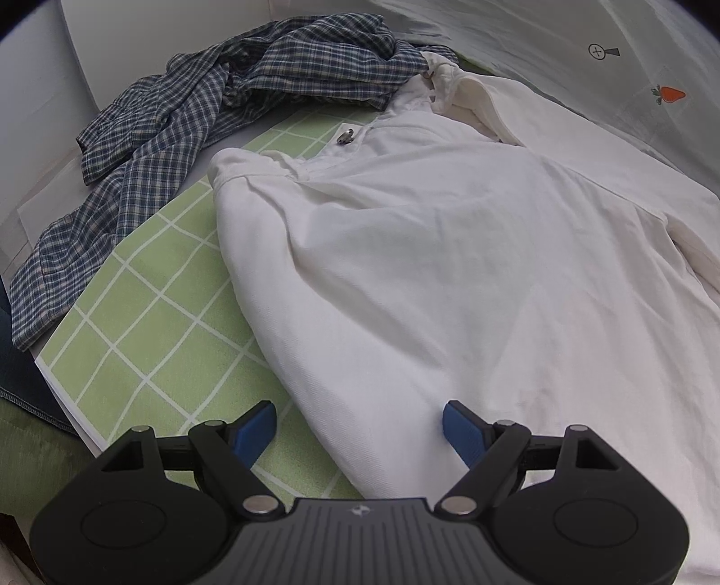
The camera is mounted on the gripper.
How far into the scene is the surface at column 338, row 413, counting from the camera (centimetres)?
12.8 cm
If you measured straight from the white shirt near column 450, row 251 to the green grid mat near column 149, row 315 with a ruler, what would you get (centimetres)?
18.0 cm
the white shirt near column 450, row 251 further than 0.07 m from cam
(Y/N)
Y
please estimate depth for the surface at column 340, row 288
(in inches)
6.3 in
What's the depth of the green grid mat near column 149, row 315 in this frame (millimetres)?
181 mm
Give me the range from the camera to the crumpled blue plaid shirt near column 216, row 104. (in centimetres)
25.2 cm
